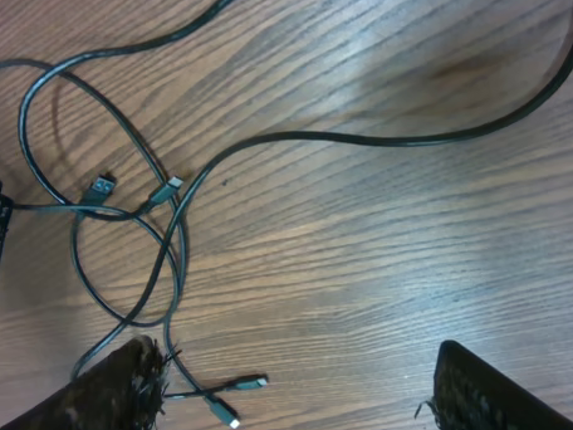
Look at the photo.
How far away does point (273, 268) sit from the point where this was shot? ~29.9 centimeters
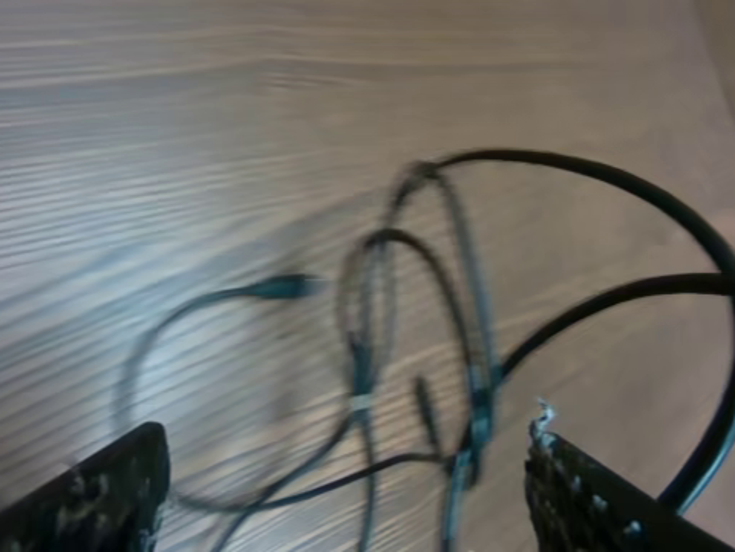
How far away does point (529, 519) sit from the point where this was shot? ~37.4 centimeters
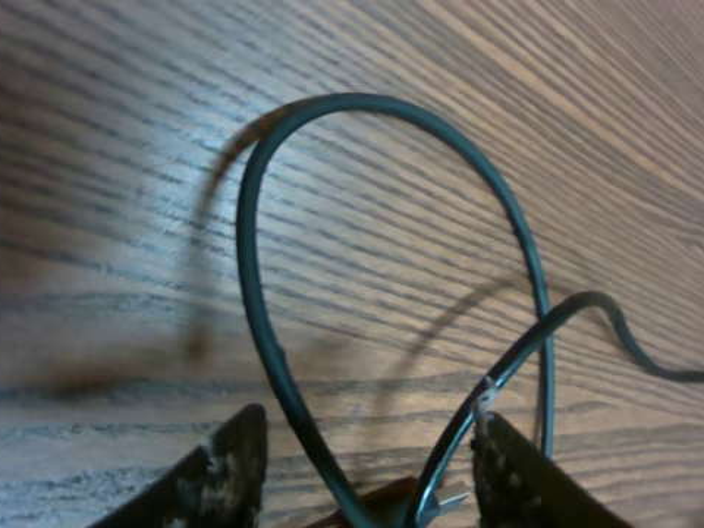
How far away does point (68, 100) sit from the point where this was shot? ~9.7 centimeters
